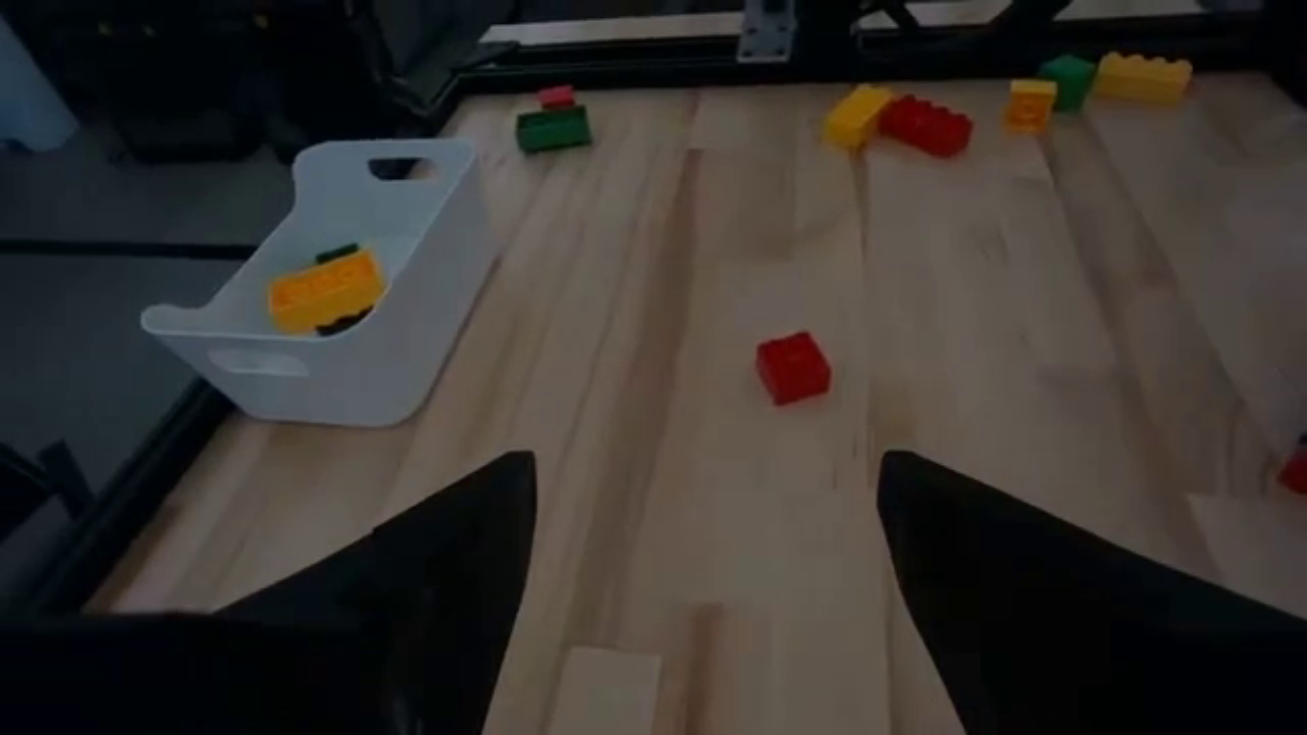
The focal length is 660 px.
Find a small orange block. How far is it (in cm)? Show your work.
Position in the image: (1028, 115)
Endpoints: (1031, 80), (1031, 131)
Span in the image = 131 - 80 = 51 px
Real span ≈ 3.8 cm
Distance from the camera = focal length * real span / span in the image = 660 * 3.8 / 51 = 49.2 cm
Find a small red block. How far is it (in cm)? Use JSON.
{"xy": [560, 94], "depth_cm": 60.0}
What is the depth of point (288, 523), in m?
0.351
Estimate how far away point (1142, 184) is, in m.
0.469
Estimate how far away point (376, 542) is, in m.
0.073
